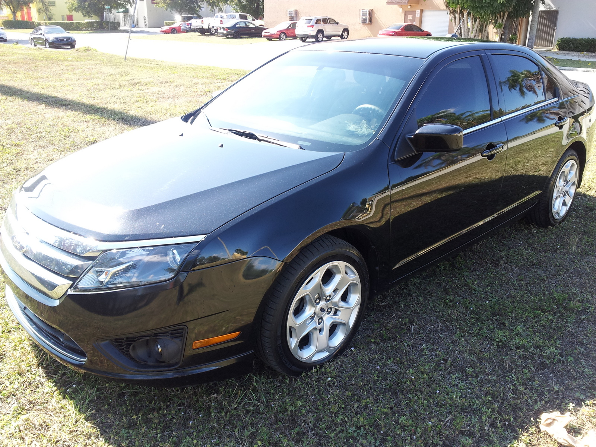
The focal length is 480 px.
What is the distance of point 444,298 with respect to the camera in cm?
331

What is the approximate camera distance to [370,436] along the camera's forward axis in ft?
7.23

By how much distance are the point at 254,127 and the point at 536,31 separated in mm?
31098

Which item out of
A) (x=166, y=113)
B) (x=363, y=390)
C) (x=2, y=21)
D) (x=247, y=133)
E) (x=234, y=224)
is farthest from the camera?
(x=2, y=21)

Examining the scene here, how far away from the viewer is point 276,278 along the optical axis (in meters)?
2.17

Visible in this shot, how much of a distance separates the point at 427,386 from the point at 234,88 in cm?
246

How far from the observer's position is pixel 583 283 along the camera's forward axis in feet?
11.5

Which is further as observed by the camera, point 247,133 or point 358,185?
point 247,133

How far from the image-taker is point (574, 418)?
233cm

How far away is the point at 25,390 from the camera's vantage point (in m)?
2.41

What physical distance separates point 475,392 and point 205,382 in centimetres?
138

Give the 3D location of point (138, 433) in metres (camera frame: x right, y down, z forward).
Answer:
(-0.72, 0.95, 2.18)

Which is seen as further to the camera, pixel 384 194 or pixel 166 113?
pixel 166 113

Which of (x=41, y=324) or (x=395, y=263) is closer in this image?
(x=41, y=324)

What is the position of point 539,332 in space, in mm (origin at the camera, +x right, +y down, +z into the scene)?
(1486, 672, 2949)

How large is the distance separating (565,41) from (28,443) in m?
30.5

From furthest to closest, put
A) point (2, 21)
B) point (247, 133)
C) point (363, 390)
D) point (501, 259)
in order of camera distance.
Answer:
point (2, 21), point (501, 259), point (247, 133), point (363, 390)

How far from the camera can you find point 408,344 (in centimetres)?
283

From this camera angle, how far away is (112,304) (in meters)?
1.95

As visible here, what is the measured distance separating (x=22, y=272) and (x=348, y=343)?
1692mm

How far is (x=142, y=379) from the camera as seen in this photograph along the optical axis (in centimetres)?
206

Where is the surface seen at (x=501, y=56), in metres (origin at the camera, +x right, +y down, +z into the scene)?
(1.50, -1.23, 3.53)

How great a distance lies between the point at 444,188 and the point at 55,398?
2.41m
